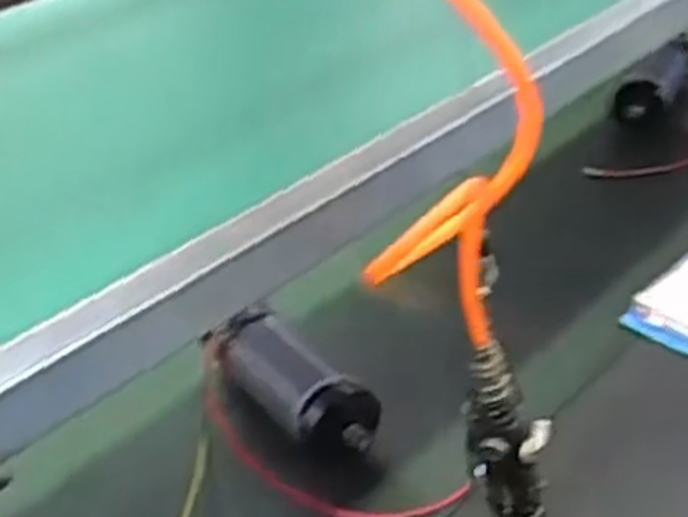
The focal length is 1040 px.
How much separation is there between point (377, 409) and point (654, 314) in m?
0.32

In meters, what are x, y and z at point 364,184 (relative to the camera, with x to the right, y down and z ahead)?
(0.013, -0.045, 0.646)

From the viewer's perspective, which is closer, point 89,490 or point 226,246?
point 226,246

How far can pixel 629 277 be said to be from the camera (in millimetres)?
1135

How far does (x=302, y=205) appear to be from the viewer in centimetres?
61.6

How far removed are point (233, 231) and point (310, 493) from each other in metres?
0.43

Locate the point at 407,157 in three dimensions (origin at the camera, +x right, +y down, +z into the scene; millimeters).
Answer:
(41, -64, 667)

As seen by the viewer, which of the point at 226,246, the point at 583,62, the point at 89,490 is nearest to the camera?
the point at 226,246

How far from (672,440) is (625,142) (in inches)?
19.97

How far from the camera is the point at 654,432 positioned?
939mm

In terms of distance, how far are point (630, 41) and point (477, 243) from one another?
0.879 ft

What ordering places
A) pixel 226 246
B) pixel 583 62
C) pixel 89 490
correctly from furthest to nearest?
pixel 89 490, pixel 583 62, pixel 226 246

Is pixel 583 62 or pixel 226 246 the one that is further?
pixel 583 62

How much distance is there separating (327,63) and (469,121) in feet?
0.47

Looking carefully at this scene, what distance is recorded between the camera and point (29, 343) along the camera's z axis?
0.52 m

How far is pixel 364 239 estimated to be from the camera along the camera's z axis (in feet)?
2.21

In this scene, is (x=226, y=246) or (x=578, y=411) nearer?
(x=226, y=246)

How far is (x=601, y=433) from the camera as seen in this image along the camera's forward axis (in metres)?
0.94

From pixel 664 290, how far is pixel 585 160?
269 millimetres

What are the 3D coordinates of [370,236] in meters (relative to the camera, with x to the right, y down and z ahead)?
(0.018, -0.014, 0.678)

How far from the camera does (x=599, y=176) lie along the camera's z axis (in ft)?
4.26

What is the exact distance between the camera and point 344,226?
0.65 m

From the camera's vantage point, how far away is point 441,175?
71.1 centimetres
